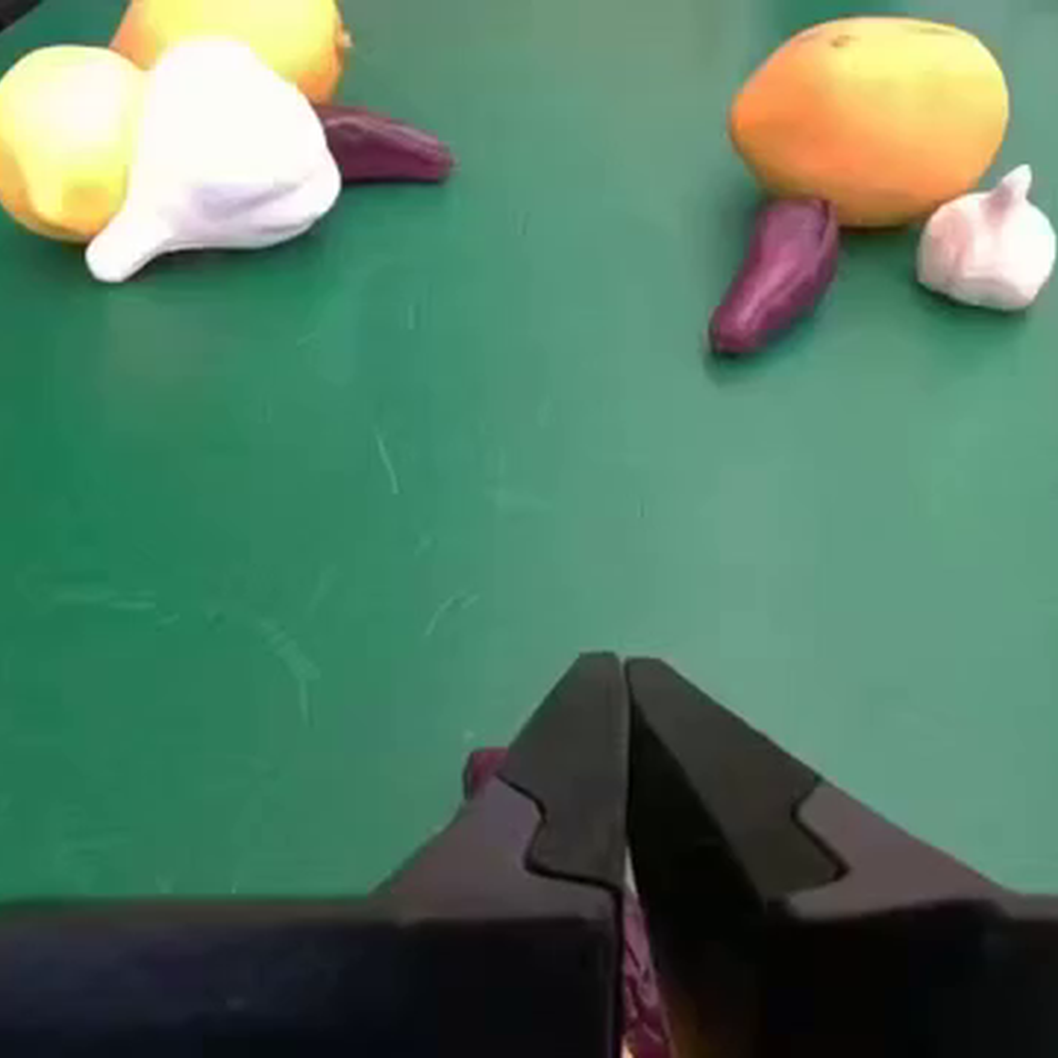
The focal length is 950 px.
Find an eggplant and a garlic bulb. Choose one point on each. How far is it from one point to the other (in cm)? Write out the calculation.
Eggplant: pixel (789, 265), depth ≈ 25.0 cm
Garlic bulb: pixel (985, 254), depth ≈ 25.1 cm
Difference in the image plane ≈ 5.3 cm
Depth difference = 25.1 − 25.0 = 0.1 cm
Total distance = √(difference in the image plane² + depth difference²) = √(5.3² + 0.1²) = 5.3 cm
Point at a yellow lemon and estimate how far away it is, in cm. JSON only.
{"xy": [57, 121], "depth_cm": 25.6}
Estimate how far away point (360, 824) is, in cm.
16.4
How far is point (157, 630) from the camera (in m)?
0.192
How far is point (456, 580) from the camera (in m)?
0.201
